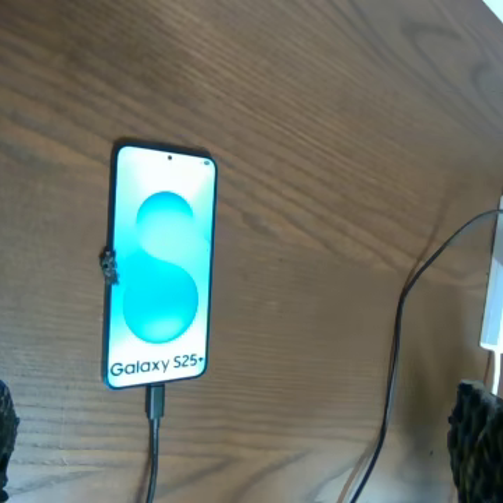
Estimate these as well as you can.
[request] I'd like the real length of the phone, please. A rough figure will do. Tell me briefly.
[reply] 16cm, roughly.
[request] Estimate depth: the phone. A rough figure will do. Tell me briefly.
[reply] Somewhere near 30cm.
